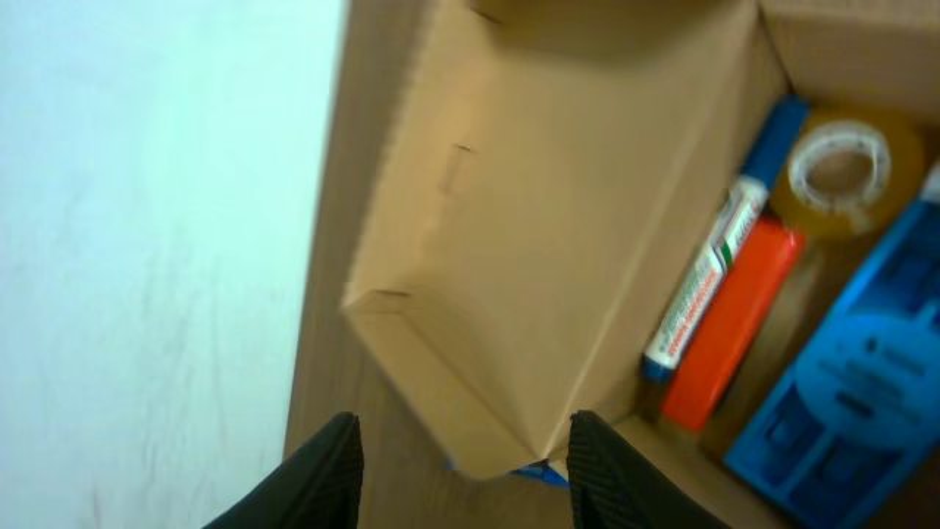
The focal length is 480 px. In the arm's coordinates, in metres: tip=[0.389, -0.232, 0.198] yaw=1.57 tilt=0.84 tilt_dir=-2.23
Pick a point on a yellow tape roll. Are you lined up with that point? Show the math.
Yellow tape roll: pixel (849, 178)
Spot straight below the gripper: (705, 345)
Offset right in the picture: about 0.052 m
Offset up in the picture: about 0.076 m
Picture right, in the arm's axes = (cos(yaw), sin(yaw)) = (cos(1.57), sin(1.57)) = (0.001, 1.000)
Picture up, in the arm's axes = (-sin(yaw), cos(yaw)) = (-1.000, 0.001)
Move = offset right * picture right + offset up * picture up = 0.052 * (0.001, 1.000) + 0.076 * (-1.000, 0.001) = (-0.076, 0.052) m
Target = tip + move = (0.389, -0.232) + (-0.076, 0.052) = (0.313, -0.180) m
Length of the move = sqrt((-0.076)^2 + 0.052^2) = 0.092 m
Lined up (within 0.02 m)? 0.092 >= 0.02, so no
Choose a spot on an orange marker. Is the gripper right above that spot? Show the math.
Orange marker: pixel (771, 249)
Spot straight below the gripper: (705, 345)
Offset right in the picture: about 0.026 m
Offset up in the picture: about 0.044 m
Picture right, in the arm's axes = (cos(yaw), sin(yaw)) = (cos(1.57), sin(1.57)) = (0.001, 1.000)
Picture up, in the arm's axes = (-sin(yaw), cos(yaw)) = (-1.000, 0.001)
Move = offset right * picture right + offset up * picture up = 0.026 * (0.001, 1.000) + 0.044 * (-1.000, 0.001) = (-0.044, 0.026) m
Target = tip + move = (0.389, -0.232) + (-0.044, 0.026) = (0.345, -0.206) m
Length of the move = sqrt((-0.044)^2 + 0.026^2) = 0.051 m
Lined up (within 0.02 m)? 0.051 >= 0.02, so no
